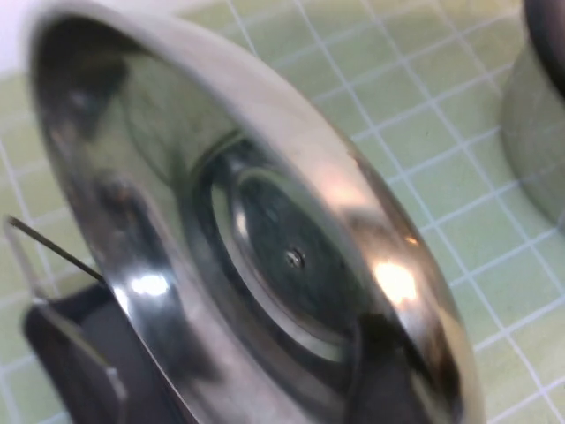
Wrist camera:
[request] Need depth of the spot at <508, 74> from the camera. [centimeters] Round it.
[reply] 40 cm
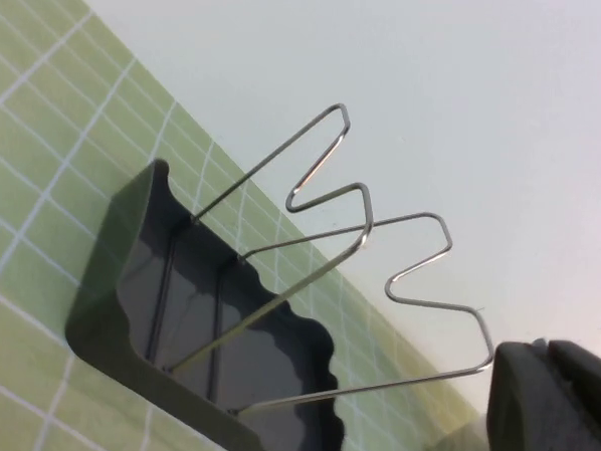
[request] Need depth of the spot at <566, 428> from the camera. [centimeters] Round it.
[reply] 8 cm
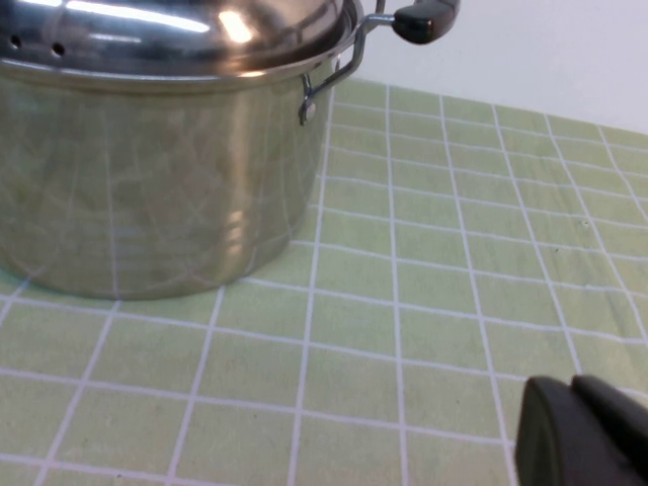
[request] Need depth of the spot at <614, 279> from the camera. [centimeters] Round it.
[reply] 42 cm
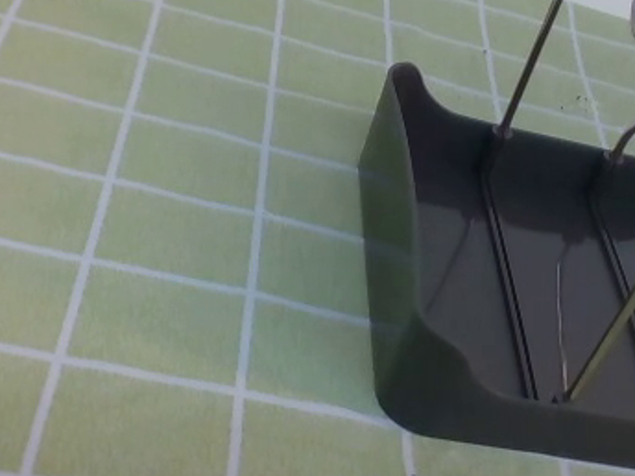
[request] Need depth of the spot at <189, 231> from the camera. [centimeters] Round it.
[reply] 34 cm
